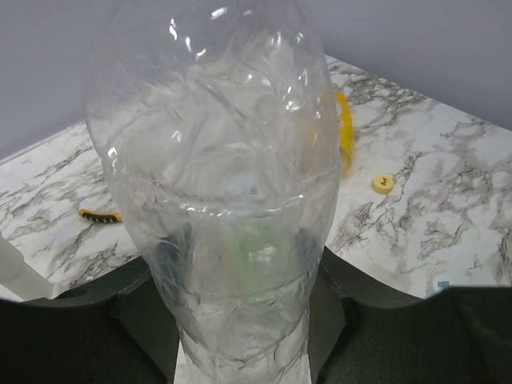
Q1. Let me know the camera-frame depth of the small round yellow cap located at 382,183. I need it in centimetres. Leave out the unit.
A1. 46.5

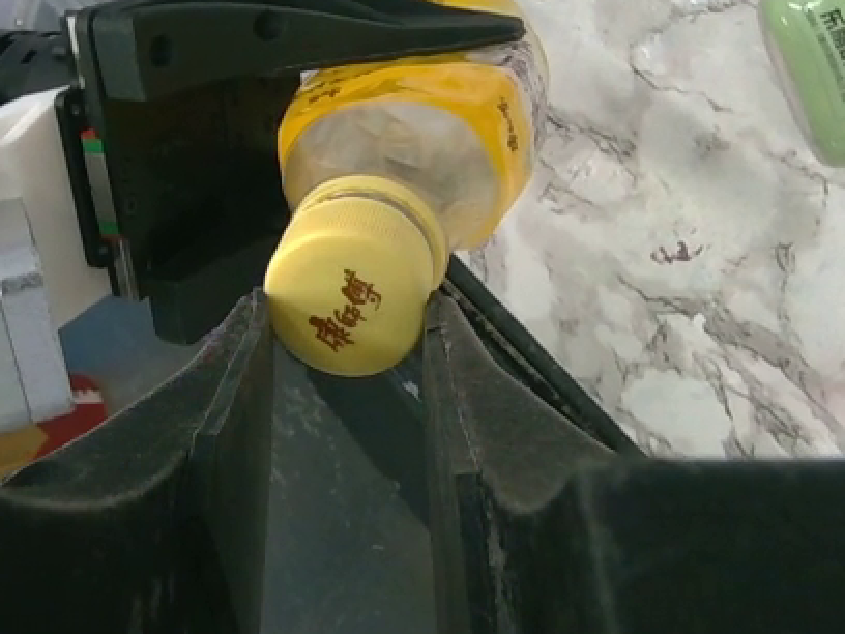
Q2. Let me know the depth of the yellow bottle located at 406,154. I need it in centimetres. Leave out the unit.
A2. 17.5

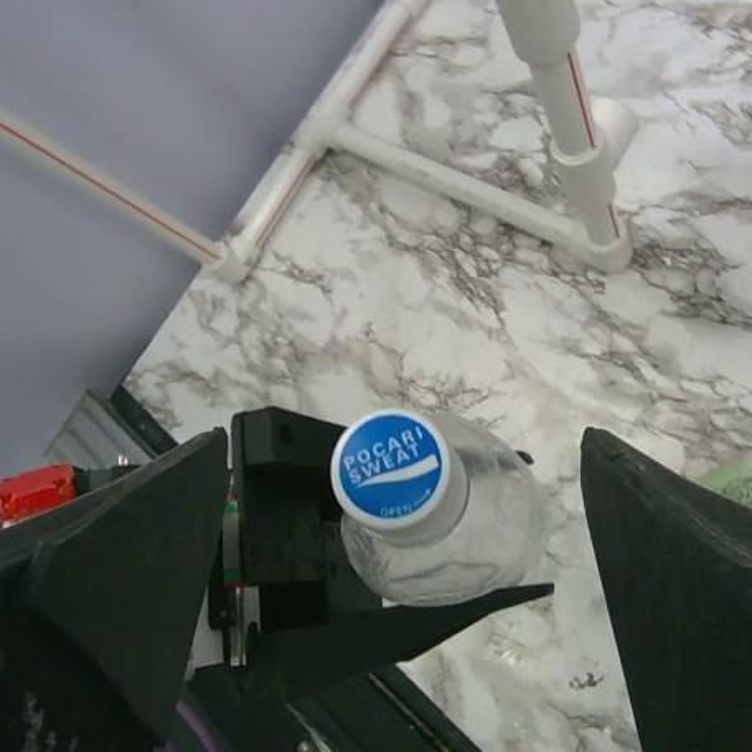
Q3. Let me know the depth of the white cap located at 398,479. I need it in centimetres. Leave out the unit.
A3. 15.2

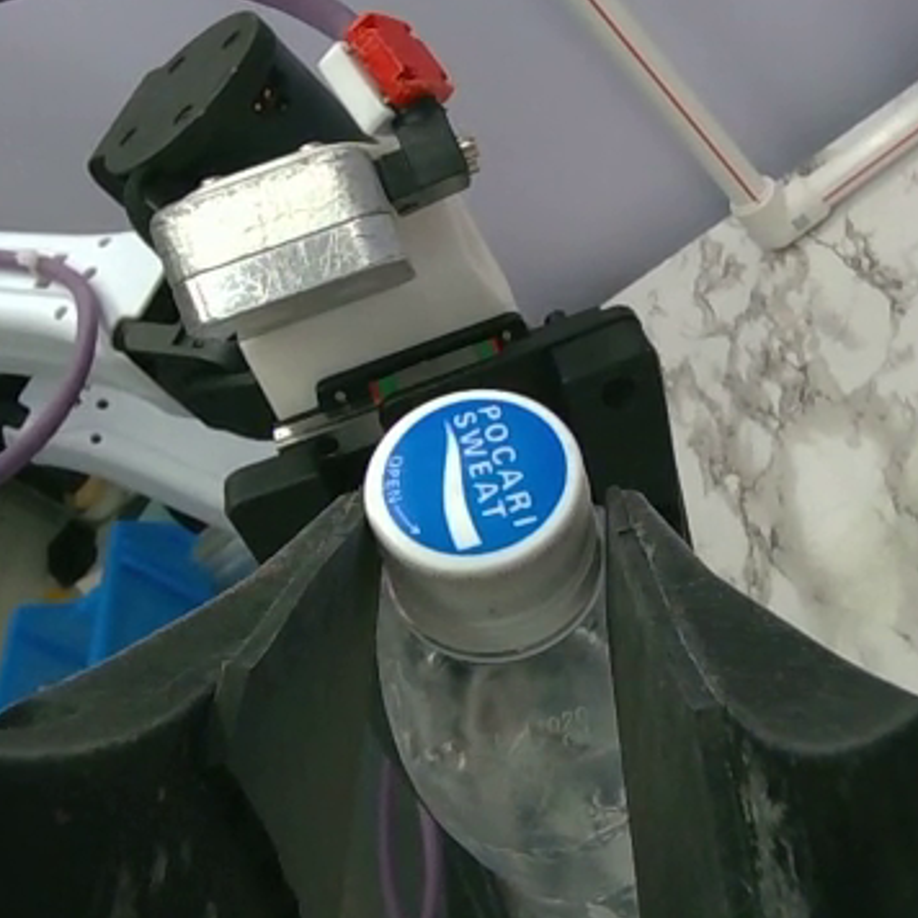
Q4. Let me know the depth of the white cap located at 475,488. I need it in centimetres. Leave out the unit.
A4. 12.9

